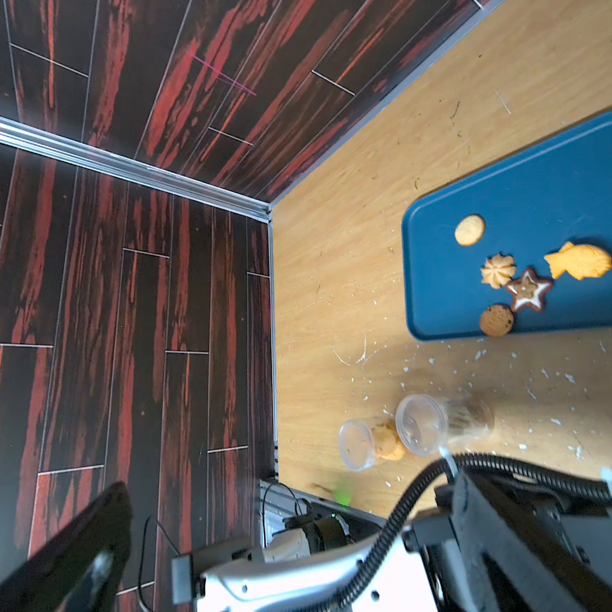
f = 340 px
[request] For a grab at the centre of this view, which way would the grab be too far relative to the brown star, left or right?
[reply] left
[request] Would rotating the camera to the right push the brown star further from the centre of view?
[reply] no
